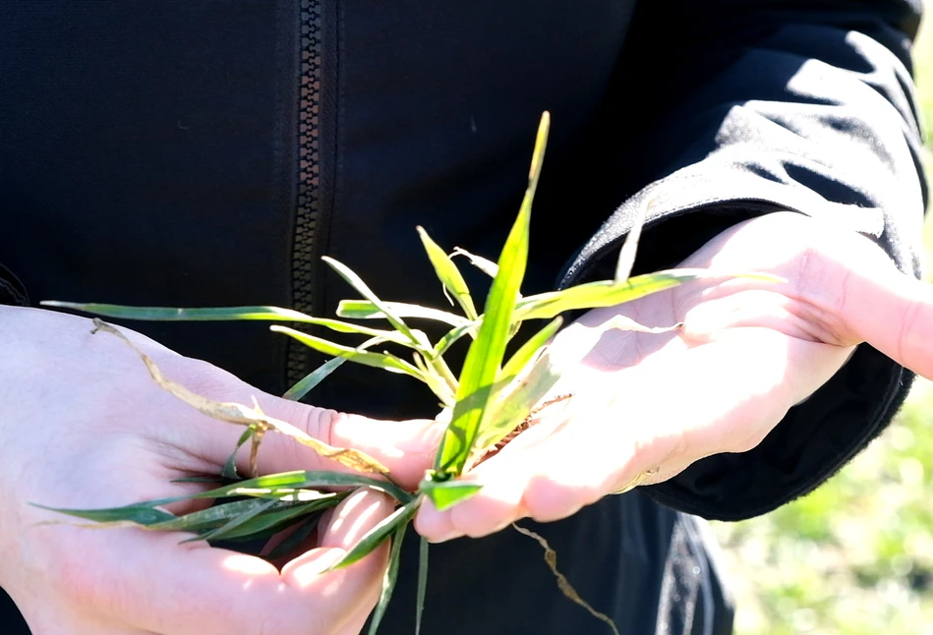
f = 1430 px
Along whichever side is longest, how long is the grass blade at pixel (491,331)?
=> Approximately 12.0 cm.
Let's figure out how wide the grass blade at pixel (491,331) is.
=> Somewhere near 0.9 cm.
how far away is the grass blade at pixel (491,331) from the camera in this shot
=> It's roughly 45.9 cm from the lens.
